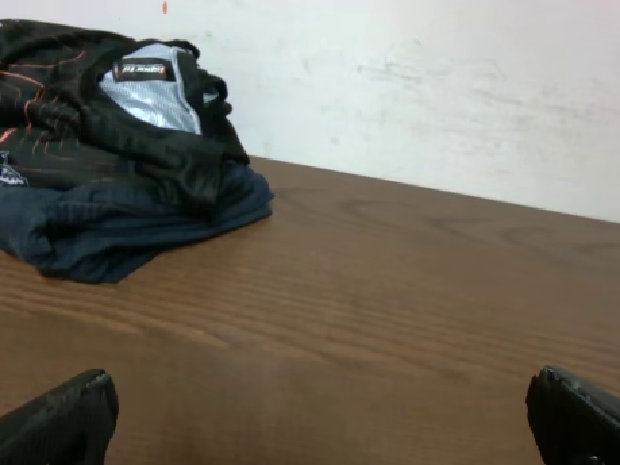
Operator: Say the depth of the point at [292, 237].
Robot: It's about 0.455 metres away.
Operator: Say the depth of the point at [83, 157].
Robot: It's about 0.359 metres away.
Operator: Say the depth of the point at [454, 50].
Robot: It's about 0.524 metres away.
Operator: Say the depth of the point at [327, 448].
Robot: It's about 0.265 metres away.
